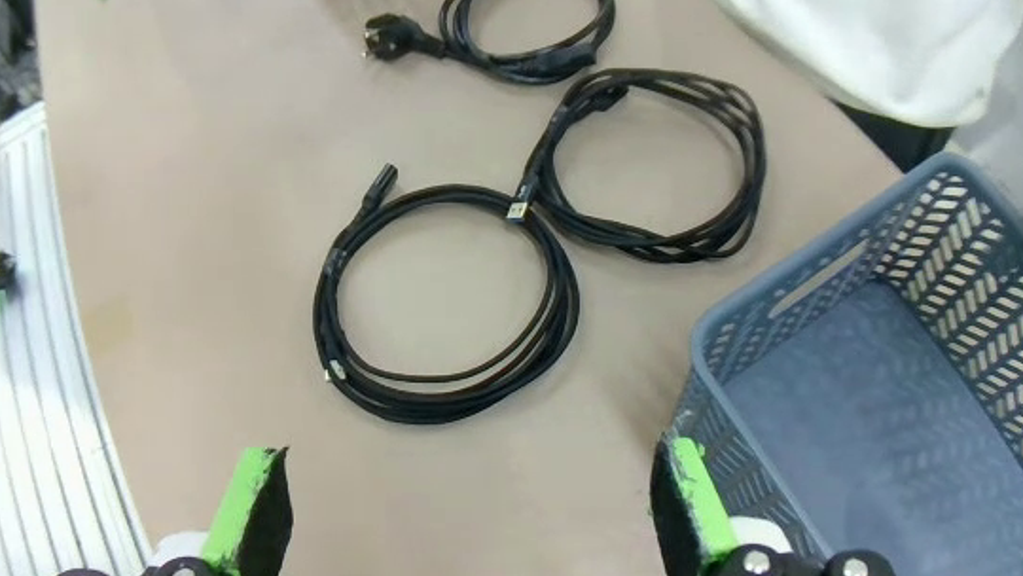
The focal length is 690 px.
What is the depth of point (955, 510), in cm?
33.4
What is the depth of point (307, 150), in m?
0.513
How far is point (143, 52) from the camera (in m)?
0.597
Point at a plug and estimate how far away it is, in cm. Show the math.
Position in the image: (393, 36)
Edge pixels: (364, 39), (428, 34)
Size in the image = √((428 - 364)² + (39 - 34)²) = 64 px
Physical size ≈ 5.3 cm
Distance = focal length · physical size / size in the image = 690 · 5.3 / 64 = 57.1 cm
